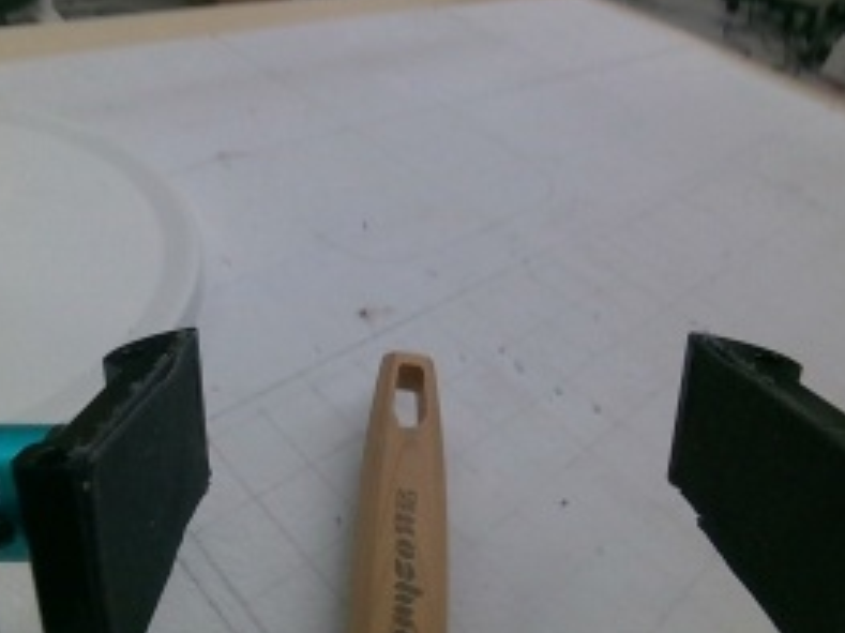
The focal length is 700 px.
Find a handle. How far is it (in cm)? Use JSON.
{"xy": [400, 547], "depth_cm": 16.4}
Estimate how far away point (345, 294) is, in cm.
26.6
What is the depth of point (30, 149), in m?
0.283
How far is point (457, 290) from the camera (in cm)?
28.0
